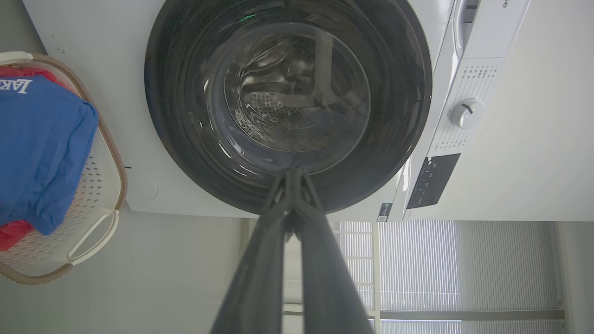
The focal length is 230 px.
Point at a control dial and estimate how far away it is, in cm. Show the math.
Position in the image: (465, 117)
Edges: (460, 127), (475, 99)
Size in pixels = sqrt((475 - 460)^2 + (127 - 99)^2) = 32 px
True size ≈ 5.8 cm
Distance from the camera = focal length * true size / size in pixels = 230 * 5.8 / 32 = 41.7 cm
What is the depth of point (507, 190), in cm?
56.9
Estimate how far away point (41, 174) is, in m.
0.339
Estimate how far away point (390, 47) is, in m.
0.355
